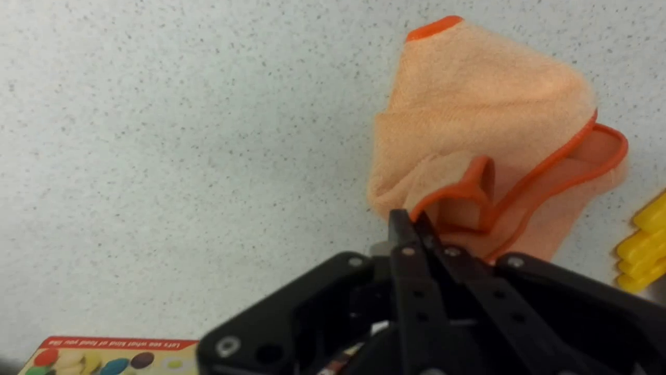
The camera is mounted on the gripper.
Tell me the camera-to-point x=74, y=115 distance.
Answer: 23.4 cm
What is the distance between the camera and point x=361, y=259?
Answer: 12.2 cm
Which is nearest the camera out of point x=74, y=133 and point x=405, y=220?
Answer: point x=405, y=220
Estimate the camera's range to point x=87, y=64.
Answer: 22.0 cm
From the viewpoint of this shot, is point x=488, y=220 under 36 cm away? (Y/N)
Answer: Y
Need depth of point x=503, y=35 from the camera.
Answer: 21.6 cm
